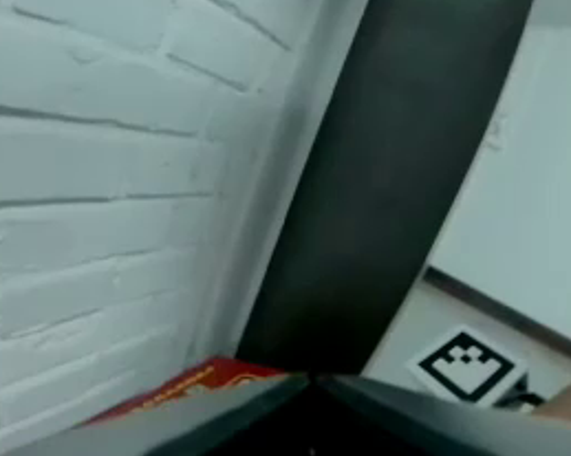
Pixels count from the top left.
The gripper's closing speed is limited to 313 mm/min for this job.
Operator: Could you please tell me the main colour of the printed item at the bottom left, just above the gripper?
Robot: Red with some yellow
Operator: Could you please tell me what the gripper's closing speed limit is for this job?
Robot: 313 mm/min
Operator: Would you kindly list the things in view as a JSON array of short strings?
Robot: ["painted brick wall", "dark post", "printed packet or box", "square black-and-white marker", "gripper fingers"]
Operator: Say whether the dark upright post at pixel (408, 93) is located less than 16 cm from the camera that shot this.
Robot: Nope.
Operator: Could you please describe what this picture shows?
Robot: A tilted view from a gripper camera shows a painted brick wall beside a broad dark post, with a colourful printed item and a square patterned marker near the bottom.
